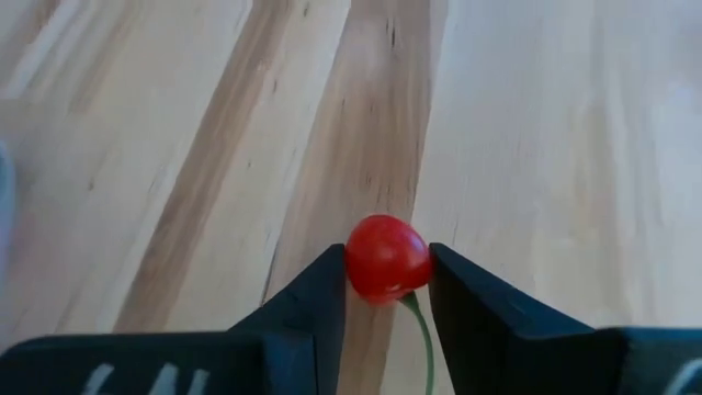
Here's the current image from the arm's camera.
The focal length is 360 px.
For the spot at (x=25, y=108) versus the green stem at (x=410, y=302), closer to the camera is the green stem at (x=410, y=302).
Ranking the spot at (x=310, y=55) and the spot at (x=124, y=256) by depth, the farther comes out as the spot at (x=310, y=55).
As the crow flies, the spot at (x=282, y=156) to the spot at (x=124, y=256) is 0.063 m.
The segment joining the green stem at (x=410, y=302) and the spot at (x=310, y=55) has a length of 0.105 m.
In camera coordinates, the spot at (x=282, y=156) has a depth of 0.132 m.
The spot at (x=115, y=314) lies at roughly 0.113 m from the camera.
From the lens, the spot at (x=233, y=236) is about 0.122 m away.
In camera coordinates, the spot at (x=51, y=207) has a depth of 0.125 m.
